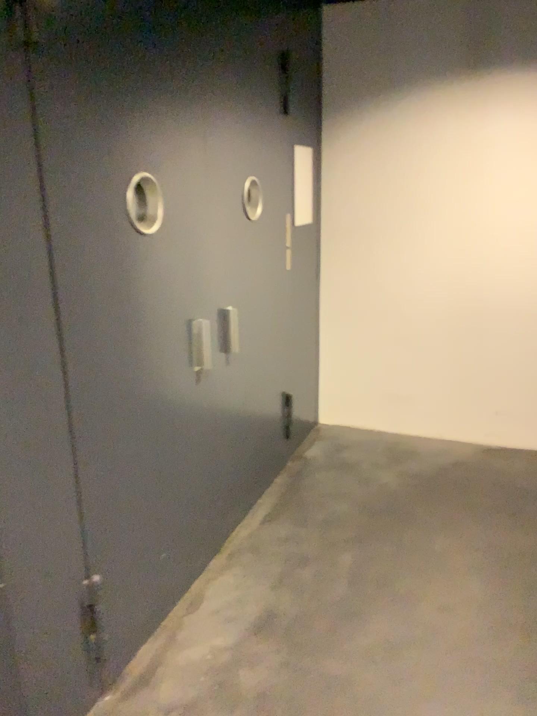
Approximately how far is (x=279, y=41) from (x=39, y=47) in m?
1.73

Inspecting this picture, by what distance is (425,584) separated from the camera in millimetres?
2426

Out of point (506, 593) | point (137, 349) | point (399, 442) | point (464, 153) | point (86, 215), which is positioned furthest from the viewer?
point (399, 442)

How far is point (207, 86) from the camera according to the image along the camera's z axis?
2.23 m

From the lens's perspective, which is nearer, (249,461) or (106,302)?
(106,302)

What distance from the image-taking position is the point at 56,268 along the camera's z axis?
156cm

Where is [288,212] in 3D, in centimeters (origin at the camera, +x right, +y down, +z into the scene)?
(11, -75, 322)

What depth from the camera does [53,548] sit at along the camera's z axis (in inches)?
64.8

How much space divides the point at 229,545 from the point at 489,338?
199cm

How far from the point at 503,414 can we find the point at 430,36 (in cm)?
223

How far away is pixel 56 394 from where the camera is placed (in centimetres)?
161

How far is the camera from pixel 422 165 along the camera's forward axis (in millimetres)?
3449

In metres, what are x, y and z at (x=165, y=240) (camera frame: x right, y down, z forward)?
(-0.36, -0.38, 2.06)

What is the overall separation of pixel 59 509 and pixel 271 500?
1.59 metres

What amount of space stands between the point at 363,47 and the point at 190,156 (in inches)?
70.9

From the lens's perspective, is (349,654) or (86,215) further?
(349,654)

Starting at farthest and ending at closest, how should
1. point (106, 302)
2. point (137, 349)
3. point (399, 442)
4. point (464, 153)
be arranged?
point (399, 442), point (464, 153), point (137, 349), point (106, 302)

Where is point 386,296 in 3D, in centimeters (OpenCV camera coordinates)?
(75, -34, 374)

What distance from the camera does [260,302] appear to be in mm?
2943

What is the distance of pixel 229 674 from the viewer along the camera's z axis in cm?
201

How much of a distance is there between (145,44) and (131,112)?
223 mm

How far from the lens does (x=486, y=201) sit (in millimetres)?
3375

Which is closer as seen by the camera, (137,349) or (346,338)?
(137,349)
